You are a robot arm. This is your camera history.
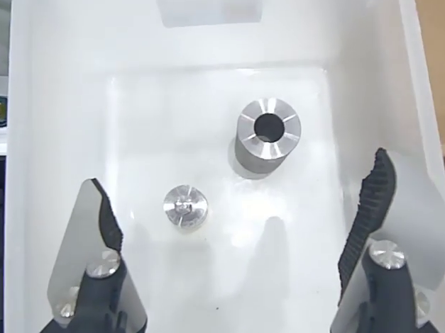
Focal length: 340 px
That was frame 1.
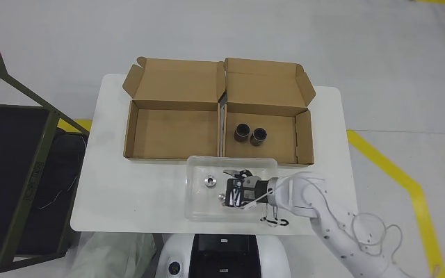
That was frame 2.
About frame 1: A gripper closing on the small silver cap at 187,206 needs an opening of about 2.6 cm.
